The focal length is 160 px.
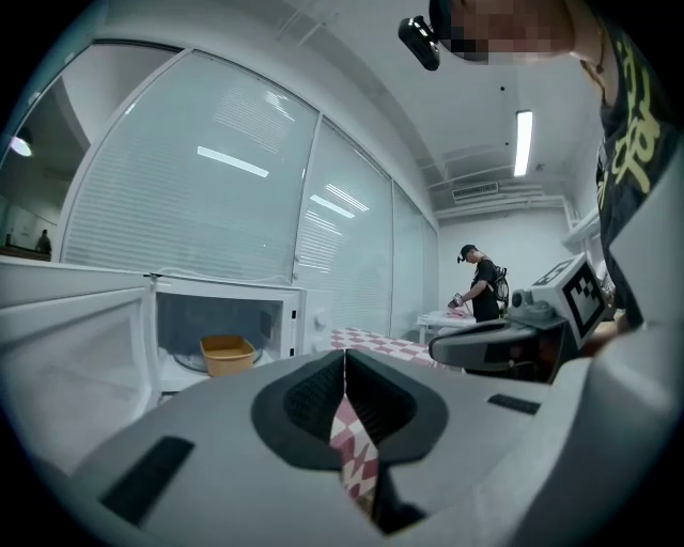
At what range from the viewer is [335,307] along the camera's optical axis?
1002 millimetres

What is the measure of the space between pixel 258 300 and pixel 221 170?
604mm

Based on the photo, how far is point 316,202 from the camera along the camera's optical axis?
927mm

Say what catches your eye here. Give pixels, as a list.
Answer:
- container (227, 354)
- person (482, 283)

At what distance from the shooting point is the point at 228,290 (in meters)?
0.289

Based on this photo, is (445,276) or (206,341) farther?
(445,276)

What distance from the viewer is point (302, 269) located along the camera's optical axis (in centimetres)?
84.8

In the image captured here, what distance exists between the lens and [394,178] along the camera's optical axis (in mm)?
1769

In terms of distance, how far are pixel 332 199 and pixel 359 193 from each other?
1.118 feet

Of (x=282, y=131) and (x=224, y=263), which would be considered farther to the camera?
(x=282, y=131)

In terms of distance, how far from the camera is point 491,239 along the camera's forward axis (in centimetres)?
263.1

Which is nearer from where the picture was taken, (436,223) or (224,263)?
(224,263)

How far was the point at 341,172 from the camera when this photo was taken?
110.6 cm

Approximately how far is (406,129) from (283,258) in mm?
2804

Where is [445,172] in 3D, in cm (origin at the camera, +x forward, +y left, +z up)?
(258.0, -200.7, 199.5)

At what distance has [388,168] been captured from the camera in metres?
1.689

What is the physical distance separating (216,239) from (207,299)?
0.842 ft

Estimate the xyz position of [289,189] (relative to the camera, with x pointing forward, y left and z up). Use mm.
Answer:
(790, 296, 451)
